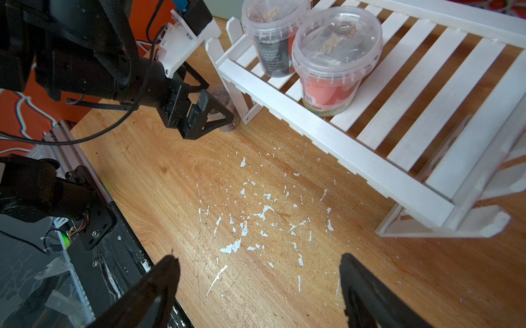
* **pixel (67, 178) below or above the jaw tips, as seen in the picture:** above
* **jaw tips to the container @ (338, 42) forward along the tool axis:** 12 centimeters
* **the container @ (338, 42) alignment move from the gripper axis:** right: 7 centimeters; up: 10 centimeters
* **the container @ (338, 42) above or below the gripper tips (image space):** above
